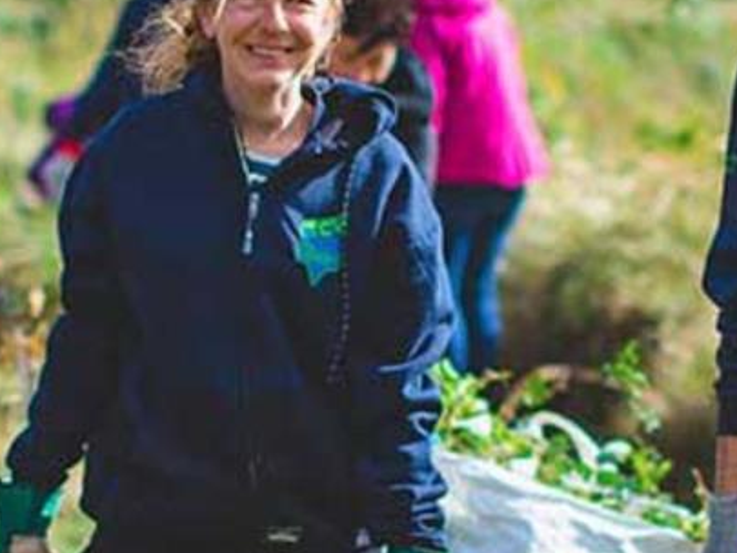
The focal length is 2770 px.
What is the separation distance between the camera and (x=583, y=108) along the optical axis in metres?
13.3

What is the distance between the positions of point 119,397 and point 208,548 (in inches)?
10.8

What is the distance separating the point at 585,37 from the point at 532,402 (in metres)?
9.49

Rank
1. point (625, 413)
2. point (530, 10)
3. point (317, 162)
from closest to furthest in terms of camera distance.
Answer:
1. point (317, 162)
2. point (625, 413)
3. point (530, 10)

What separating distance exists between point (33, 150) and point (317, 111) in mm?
12252

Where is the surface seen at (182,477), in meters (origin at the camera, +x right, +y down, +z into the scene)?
(-0.26, 0.28, 3.92)

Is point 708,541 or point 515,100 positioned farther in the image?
point 515,100

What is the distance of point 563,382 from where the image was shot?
6.73m

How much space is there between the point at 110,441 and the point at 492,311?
167 inches

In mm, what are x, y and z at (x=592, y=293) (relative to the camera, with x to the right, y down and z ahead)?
(727, 56, 8999)

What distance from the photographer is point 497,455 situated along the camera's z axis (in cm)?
534

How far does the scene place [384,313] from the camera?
399cm

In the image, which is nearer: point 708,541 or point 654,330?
point 708,541

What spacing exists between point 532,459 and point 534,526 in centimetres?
38

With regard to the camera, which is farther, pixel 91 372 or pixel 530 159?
pixel 530 159

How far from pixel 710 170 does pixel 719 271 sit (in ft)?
16.9

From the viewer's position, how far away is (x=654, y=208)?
359 inches

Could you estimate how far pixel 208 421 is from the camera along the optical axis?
3.91m

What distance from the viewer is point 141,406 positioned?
3969mm

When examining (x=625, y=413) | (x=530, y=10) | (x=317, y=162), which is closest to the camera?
(x=317, y=162)

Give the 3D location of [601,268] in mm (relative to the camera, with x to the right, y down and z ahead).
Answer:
(761, -26, 9042)

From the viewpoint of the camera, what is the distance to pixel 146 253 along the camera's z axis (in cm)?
395

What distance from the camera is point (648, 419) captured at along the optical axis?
5.61 meters
